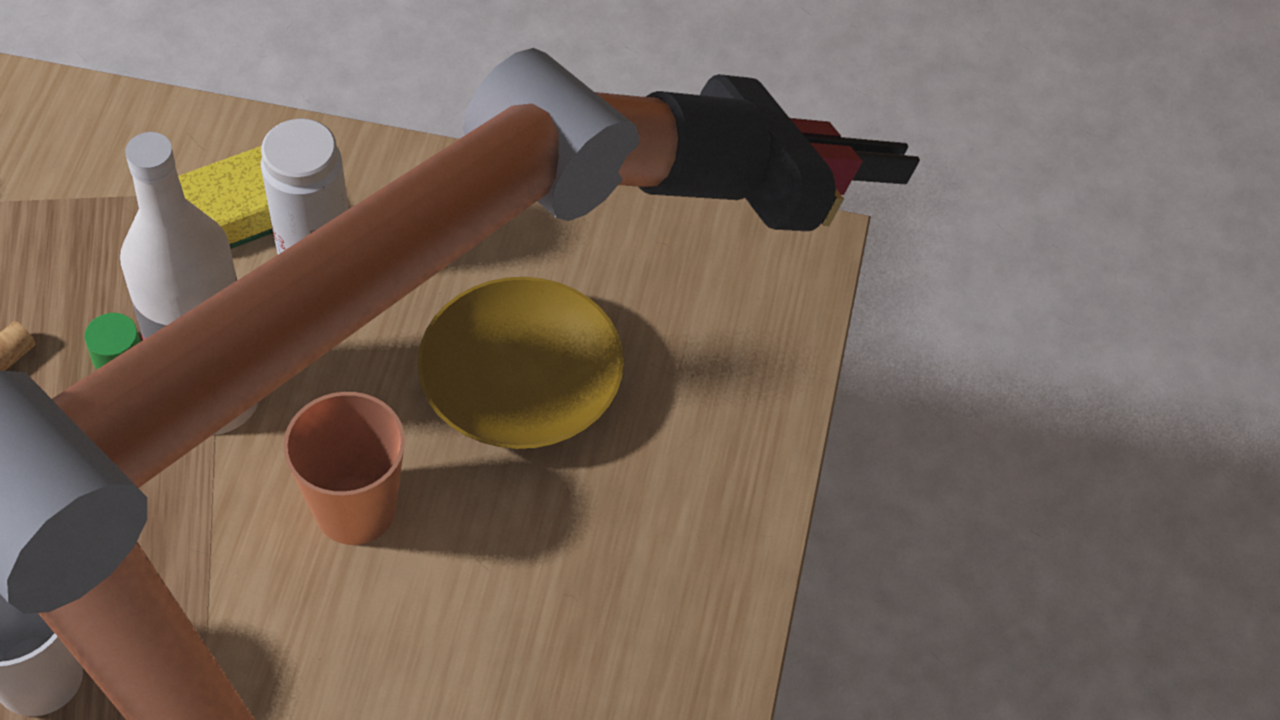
- distance the jar at x=302, y=179 to the cylinder at x=110, y=337: 0.20 m
- distance the cup at x=347, y=460 to the bowl at x=520, y=362: 0.16 m
- distance the spot at pixel x=560, y=399 to the spot at pixel x=426, y=362: 0.11 m
- distance the spot at pixel x=579, y=294 to the spot at pixel x=271, y=149: 0.26 m
- distance the spot at pixel x=937, y=676 to the spot at pixel x=137, y=718: 1.60 m
- depth at the spot at pixel x=579, y=294: 1.68 m
- the cup at x=347, y=460 camera distance: 1.60 m
